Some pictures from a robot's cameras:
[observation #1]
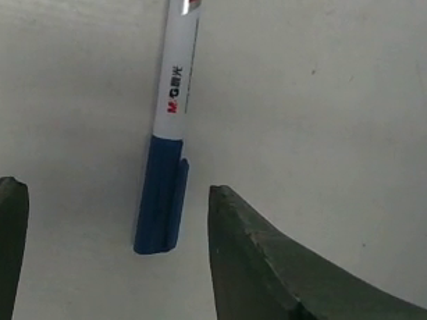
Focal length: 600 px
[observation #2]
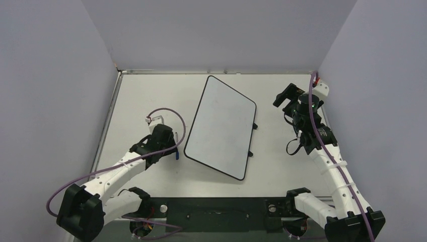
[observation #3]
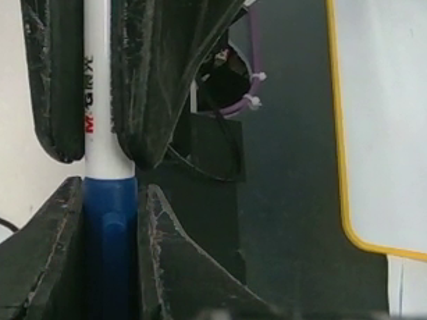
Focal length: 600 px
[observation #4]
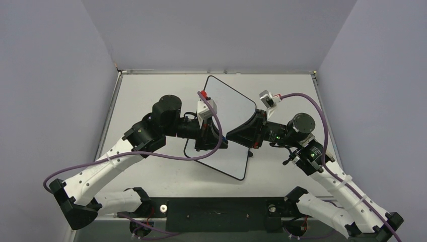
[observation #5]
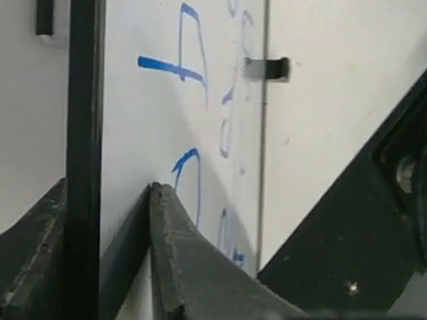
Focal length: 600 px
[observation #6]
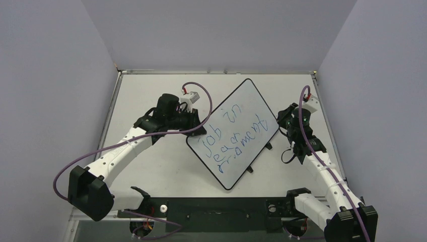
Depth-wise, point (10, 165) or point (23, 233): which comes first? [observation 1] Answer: point (23, 233)
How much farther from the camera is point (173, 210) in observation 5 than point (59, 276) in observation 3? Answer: 36 mm
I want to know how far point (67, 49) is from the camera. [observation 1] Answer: 191 mm
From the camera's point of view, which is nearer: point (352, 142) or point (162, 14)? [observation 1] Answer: point (162, 14)
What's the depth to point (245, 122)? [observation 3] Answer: 606 mm
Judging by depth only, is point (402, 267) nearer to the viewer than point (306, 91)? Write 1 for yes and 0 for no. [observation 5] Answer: 0
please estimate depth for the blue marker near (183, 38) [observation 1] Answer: 200 mm
